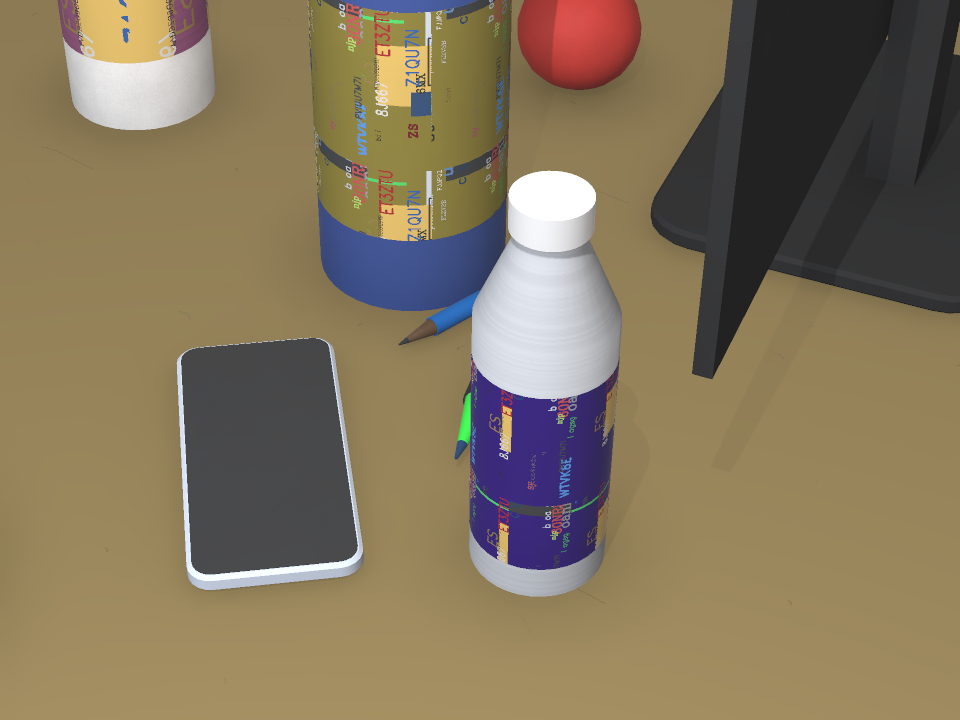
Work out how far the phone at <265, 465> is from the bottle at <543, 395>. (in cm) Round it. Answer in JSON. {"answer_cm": 16}
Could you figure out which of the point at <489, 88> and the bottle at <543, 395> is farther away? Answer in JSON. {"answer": "point at <489, 88>"}
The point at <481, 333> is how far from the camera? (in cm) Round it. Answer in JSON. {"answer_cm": 67}
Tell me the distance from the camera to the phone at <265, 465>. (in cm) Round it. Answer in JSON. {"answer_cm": 78}
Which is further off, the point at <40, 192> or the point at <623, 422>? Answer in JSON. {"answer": "point at <40, 192>"}
